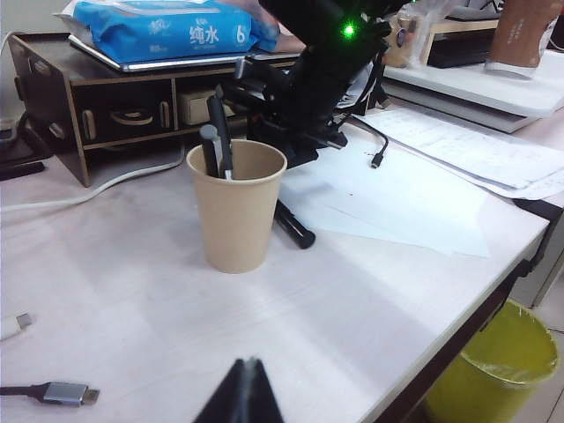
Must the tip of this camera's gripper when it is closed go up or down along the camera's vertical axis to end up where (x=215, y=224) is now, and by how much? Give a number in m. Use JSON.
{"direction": "up", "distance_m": 0.029}

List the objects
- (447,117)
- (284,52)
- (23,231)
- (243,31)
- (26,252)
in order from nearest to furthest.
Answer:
(26,252) < (23,231) < (243,31) < (284,52) < (447,117)

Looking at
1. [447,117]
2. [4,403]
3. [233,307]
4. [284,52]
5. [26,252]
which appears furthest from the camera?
[447,117]

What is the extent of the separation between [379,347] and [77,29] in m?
0.442

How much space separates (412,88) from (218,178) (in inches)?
24.12

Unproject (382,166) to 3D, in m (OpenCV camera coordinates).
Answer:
(0.125, -0.063, 0.539)

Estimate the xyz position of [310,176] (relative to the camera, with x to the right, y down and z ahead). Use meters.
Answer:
(0.026, -0.045, 0.495)

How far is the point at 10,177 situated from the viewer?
16.77 inches

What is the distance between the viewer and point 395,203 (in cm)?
45.7

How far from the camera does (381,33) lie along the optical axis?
32.9 centimetres

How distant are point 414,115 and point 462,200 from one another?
304 millimetres

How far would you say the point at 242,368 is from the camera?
0.840 ft

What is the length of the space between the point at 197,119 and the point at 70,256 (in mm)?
225

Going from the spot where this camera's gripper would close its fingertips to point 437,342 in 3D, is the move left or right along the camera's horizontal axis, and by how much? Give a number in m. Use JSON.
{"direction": "right", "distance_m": 0.117}

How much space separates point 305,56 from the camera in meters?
0.359

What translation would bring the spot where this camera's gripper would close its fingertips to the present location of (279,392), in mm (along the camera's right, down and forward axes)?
(3, 72, 150)

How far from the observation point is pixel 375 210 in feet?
1.442

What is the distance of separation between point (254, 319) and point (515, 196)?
0.369m

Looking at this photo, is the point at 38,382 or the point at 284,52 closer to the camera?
the point at 38,382

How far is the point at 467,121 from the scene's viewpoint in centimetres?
73.0

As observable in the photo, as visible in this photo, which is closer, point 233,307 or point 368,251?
point 233,307

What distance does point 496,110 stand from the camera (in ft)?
2.302

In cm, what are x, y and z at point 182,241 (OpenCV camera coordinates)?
(-9.6, 2.6, 36.0)

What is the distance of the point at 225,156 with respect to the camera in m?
0.293

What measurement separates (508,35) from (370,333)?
2.520ft

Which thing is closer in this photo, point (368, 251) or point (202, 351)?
point (202, 351)

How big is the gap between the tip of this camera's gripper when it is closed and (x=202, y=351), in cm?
18.4
